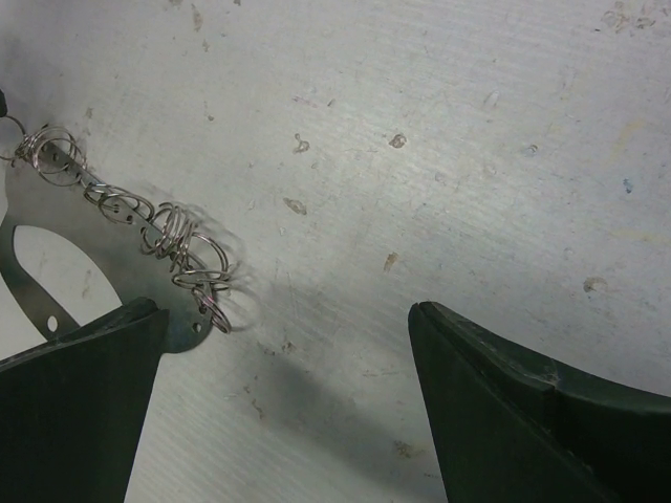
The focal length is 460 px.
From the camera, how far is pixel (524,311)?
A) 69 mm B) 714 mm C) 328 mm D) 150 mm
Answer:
D
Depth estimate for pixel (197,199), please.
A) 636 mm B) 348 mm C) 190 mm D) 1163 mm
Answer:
C
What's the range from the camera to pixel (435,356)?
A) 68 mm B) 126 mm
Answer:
B
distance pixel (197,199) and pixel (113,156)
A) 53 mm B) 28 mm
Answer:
A
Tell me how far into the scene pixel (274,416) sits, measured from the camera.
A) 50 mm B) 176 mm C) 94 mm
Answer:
B
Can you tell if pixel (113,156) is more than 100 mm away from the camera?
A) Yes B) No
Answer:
A
